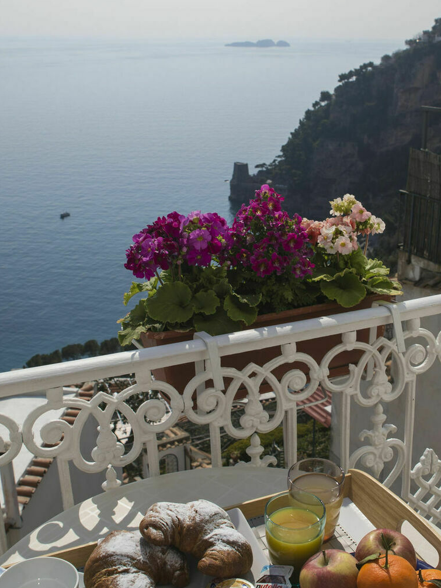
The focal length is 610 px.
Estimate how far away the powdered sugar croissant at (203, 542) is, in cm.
91.4
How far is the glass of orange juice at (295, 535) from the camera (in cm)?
91.3
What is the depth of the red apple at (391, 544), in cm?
86.5
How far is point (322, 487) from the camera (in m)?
1.004
